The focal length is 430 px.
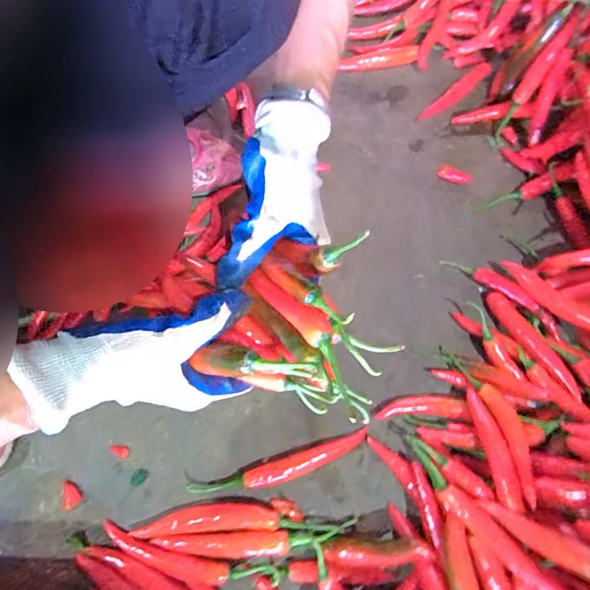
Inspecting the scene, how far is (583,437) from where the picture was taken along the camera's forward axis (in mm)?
410

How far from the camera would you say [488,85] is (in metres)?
0.619

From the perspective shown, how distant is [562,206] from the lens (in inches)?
21.00

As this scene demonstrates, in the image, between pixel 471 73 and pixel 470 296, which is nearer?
pixel 470 296

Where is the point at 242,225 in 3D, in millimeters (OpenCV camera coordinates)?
(-36, -49, 299)

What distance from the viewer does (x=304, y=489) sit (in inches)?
17.15

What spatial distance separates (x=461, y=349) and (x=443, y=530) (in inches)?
7.34

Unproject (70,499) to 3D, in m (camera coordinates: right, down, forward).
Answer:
(-0.225, 0.204, 0.429)

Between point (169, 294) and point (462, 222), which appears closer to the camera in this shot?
point (169, 294)

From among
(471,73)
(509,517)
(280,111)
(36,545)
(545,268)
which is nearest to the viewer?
(280,111)

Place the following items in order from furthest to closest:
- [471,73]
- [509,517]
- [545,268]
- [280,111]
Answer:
[471,73] > [545,268] > [509,517] > [280,111]

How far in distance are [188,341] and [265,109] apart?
179 mm

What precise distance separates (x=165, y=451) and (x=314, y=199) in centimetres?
31.0

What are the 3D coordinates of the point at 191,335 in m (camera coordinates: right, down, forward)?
(-0.065, 0.026, 0.270)

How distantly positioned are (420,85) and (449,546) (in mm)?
584

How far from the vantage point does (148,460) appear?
448 mm

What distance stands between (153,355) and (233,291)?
69 mm

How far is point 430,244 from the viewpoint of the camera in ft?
1.755

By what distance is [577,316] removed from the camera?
444 mm

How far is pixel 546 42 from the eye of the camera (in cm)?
53.8

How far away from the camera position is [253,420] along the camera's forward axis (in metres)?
0.459

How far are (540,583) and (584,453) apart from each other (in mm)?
126
